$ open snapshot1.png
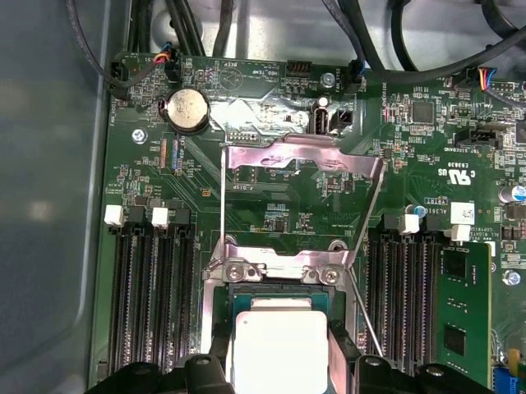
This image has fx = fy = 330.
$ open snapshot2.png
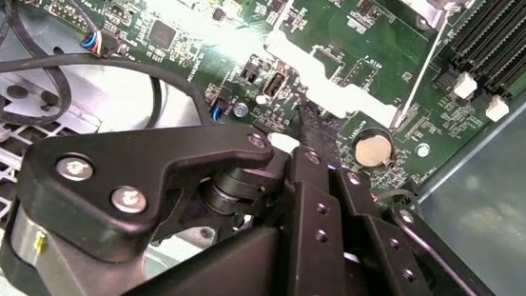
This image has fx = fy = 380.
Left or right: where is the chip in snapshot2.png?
left
